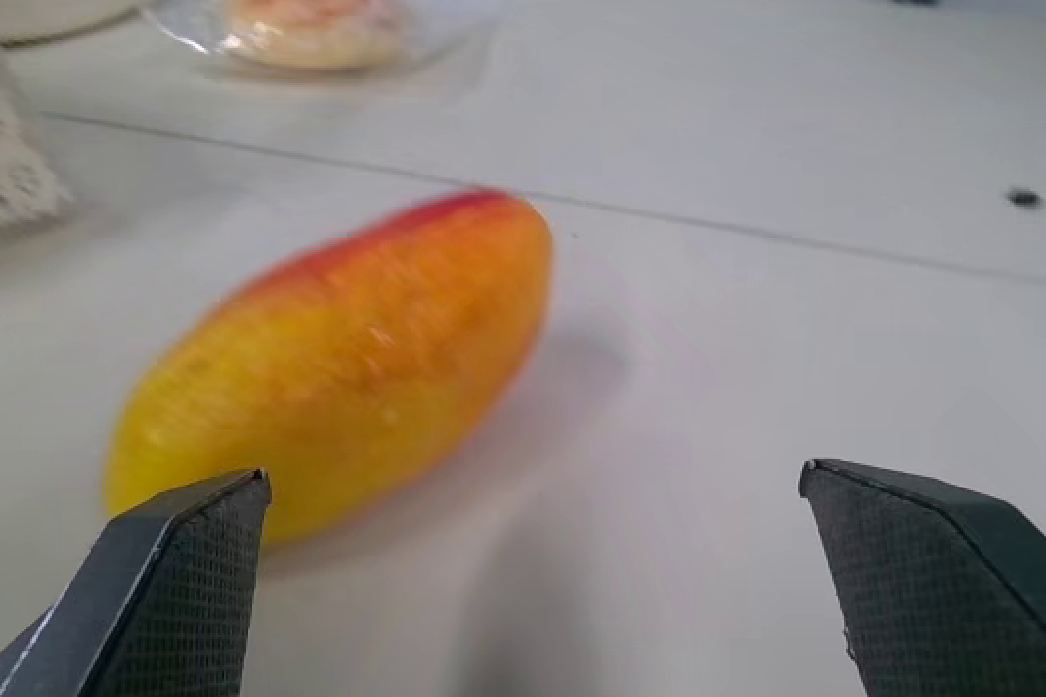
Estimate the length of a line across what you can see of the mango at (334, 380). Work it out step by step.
True size ≈ 4.8 cm
Edges: (271, 270), (395, 487)
Size in the image = sqrt((395 - 271)^2 + (487 - 270)^2) = 250 px
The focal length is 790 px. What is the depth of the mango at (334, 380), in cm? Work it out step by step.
Distance from the camera = focal length * true size / size in the image = 790 * 4.8 / 250 = 15.2 cm
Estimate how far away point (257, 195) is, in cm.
26.8
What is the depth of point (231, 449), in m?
0.13
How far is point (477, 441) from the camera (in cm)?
18.3
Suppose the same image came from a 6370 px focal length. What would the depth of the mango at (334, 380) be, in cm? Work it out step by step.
Distance from the camera = focal length * true size / size in the image = 6370 * 4.8 / 250 = 122.3 cm
